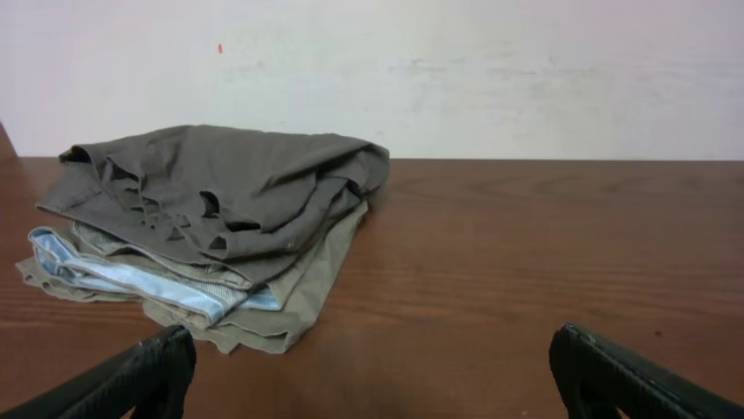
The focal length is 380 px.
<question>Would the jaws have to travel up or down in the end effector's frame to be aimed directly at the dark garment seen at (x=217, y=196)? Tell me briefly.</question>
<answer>Go down.</answer>
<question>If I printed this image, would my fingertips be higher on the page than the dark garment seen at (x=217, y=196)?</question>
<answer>No.</answer>
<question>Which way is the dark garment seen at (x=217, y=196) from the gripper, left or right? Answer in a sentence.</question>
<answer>To line up with the dark garment seen at (x=217, y=196), the gripper must shift left.</answer>
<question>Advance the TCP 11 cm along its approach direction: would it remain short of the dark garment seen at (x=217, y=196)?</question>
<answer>Yes</answer>
